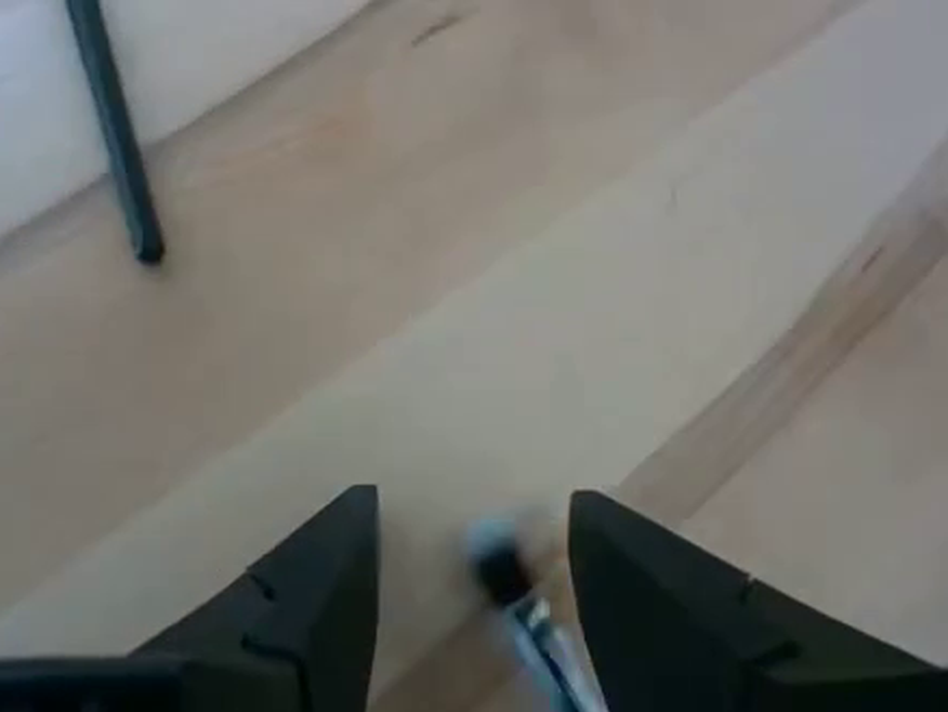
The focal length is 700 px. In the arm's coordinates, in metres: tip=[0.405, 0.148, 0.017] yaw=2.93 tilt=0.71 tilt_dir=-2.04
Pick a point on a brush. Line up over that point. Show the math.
Brush: pixel (531, 637)
Going straight down, the gripper lands at: (472, 523)
Gap right in the image ≈ 0.009 m
Gap up in the image ≈ -0.018 m
Image right, in the arm's axes = (cos(yaw), sin(yaw)) = (cos(2.93), sin(2.93)) = (-0.978, 0.210)
Image up, in the arm's axes = (-sin(yaw), cos(yaw)) = (-0.210, -0.978)
Move = gap right * image right + gap up * image up = 0.009 * (-0.978, 0.210) + (-0.018) * (-0.210, -0.978) = (-0.005, 0.019) m
Target = tip + move = (0.405, 0.148) + (-0.005, 0.019) = (0.400, 0.167) m
Length of the move = sqrt((-0.005)^2 + 0.019^2) = 0.01965 m
Lined up before moving (within 0.02 m)? 0.01965 < 0.02, so yes
